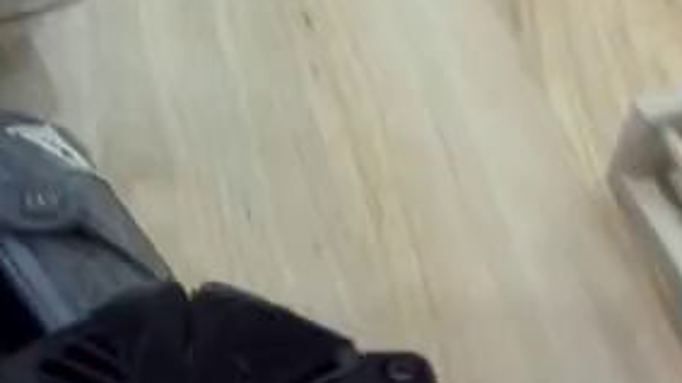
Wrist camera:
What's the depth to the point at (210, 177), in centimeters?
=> roughly 35.4 centimeters
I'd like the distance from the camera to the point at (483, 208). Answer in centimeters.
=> roughly 34.3 centimeters
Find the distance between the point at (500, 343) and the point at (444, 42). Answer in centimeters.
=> roughly 14.0 centimeters
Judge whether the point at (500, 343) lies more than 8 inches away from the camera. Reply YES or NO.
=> YES
